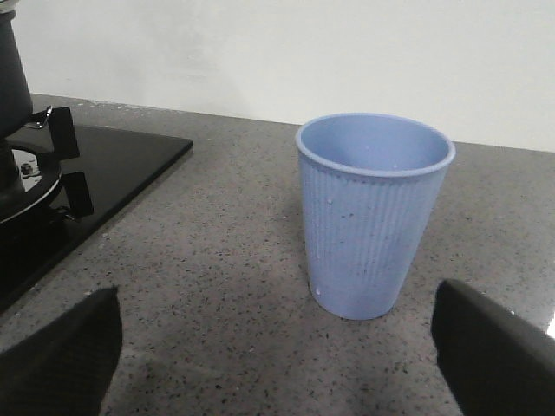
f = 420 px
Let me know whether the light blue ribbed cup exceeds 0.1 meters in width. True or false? False.
